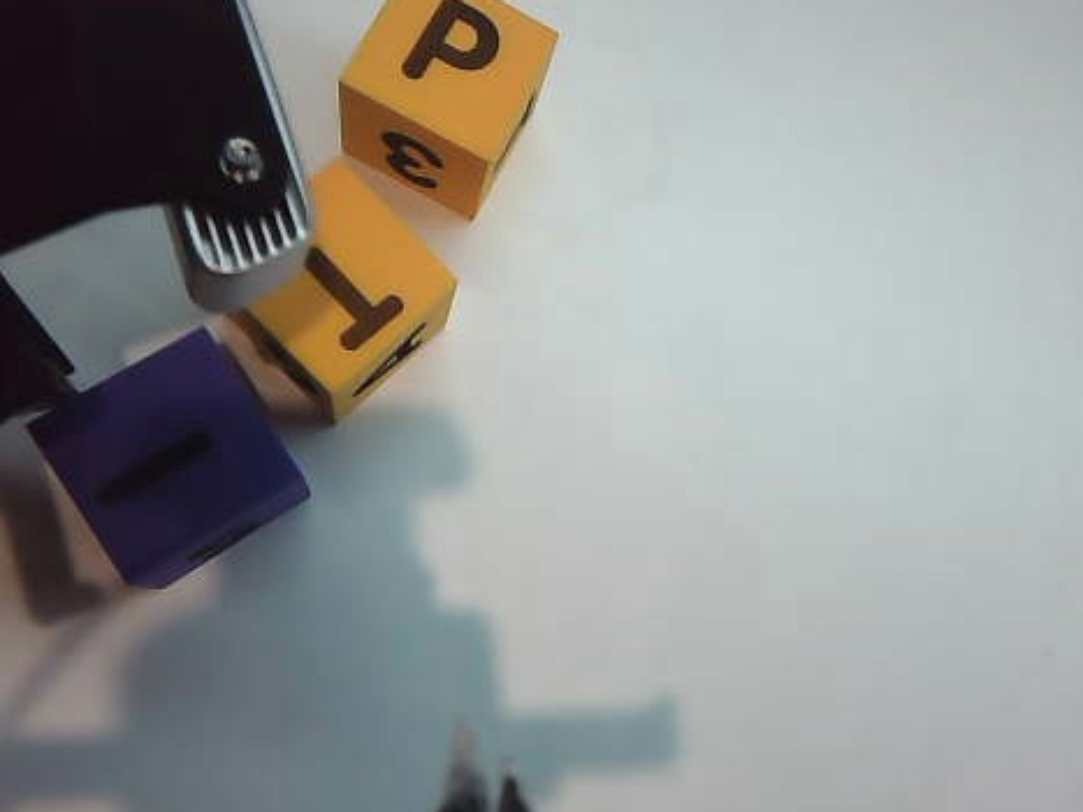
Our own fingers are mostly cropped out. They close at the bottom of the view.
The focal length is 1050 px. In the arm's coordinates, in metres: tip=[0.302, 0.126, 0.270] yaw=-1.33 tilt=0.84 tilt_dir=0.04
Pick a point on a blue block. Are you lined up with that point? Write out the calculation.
Blue block: at (170, 460)
Where the gripper would land if lowered straight down: (398, 717)
Offset right in the picture ≈ -0.066 m
Offset up in the picture ≈ 0.067 m
Picture right, in the arm's axes = (cos(yaw), sin(yaw)) = (cos(-1.33), sin(-1.33)) = (0.238, -0.971)
Picture up, in the arm's axes = (-sin(yaw), cos(yaw)) = (0.971, 0.238)
Move = offset right * picture right + offset up * picture up = -0.066 * (0.238, -0.971) + 0.067 * (0.971, 0.238) = (0.049, 0.080) m
New position = tip + move = (0.302, 0.126) + (0.049, 0.080) = (0.351, 0.206) m
Distance to move = sqrt(0.049^2 + 0.080^2) = 0.094 m
Lined up (within 0.02 m)? 0.094 >= 0.02, so no
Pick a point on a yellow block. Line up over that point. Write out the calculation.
Yellow block: at (444, 77)
Where the gripper would land if lowered straight down: (398, 717)
Offset right in the picture ≈ 0.000 m
Offset up in the picture ≈ 0.187 m
Picture right, in the arm's axes = (cos(yaw), sin(yaw)) = (cos(-1.33), sin(-1.33)) = (0.238, -0.971)
Picture up, in the arm's axes = (-sin(yaw), cos(yaw)) = (0.971, 0.238)
Move = offset right * picture right + offset up * picture up = 0.000 * (0.238, -0.971) + 0.187 * (0.971, 0.238) = (0.182, 0.045) m
New position = tip + move = (0.302, 0.126) + (0.182, 0.045) = (0.484, 0.171) m
Distance to move = sqrt(0.182^2 + 0.045^2) = 0.187 m
Lined up before moving (within 0.02 m)? 0.187 >= 0.02, so no
